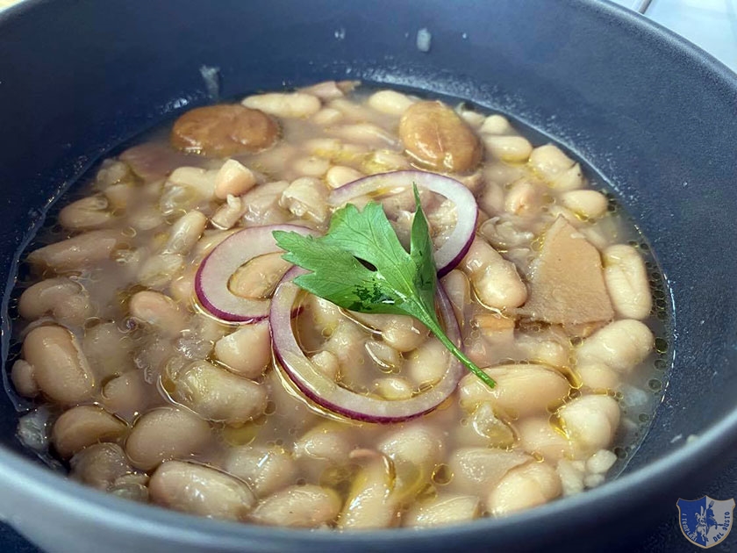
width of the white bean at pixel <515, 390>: 1 cm.
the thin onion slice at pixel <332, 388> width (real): 3 cm.
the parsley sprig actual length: 5 cm.
